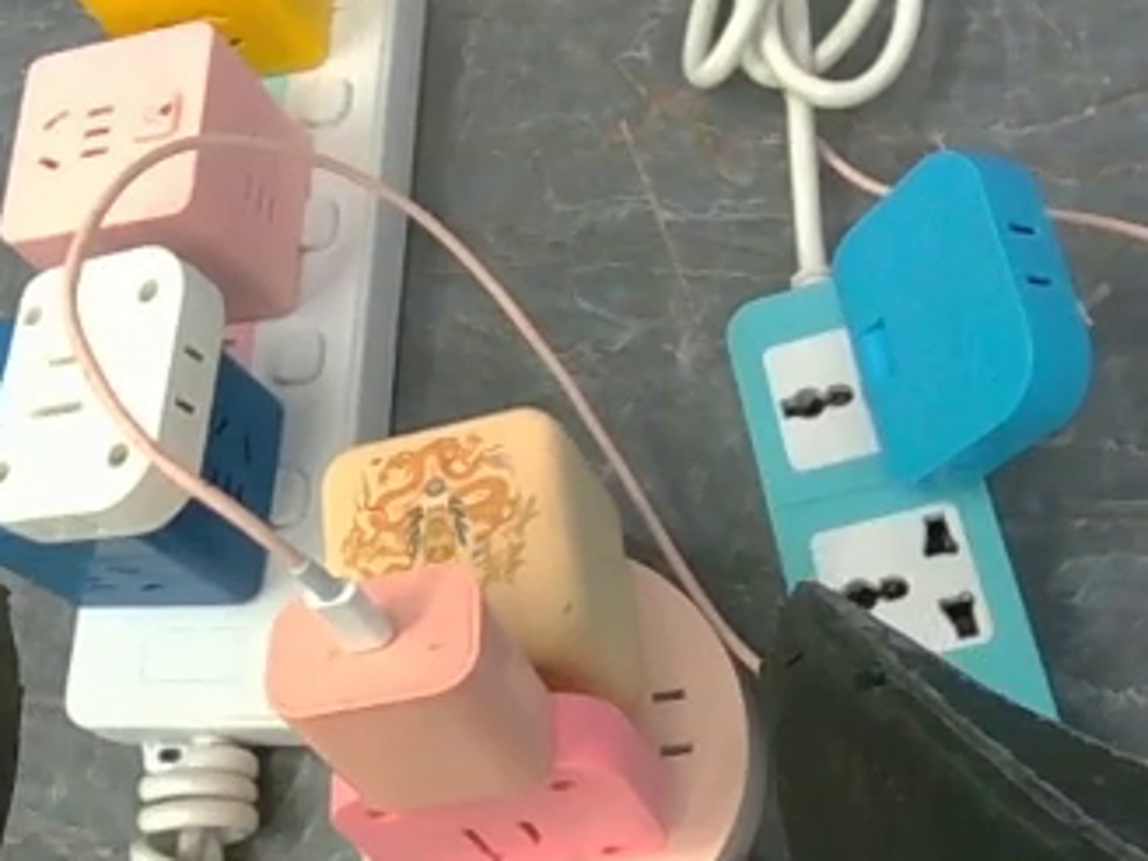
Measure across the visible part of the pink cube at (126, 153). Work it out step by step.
Physical size ≈ 8.0 cm
Opposite edges: (19, 133), (307, 188)
Apparent size = sqrt((307 - 19)^2 + (188 - 133)^2) = 293 px
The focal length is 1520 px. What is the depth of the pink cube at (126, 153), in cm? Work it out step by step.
Depth = focal length * physical size / apparent size = 1520 * 8.0 / 293 = 41.5 cm
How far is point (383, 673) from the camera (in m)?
0.270
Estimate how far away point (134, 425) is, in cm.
31.8
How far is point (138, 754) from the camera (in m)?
0.426
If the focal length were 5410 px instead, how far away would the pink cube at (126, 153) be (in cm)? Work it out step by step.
Depth = focal length * physical size / apparent size = 5410 * 8.0 / 293 = 147.7 cm
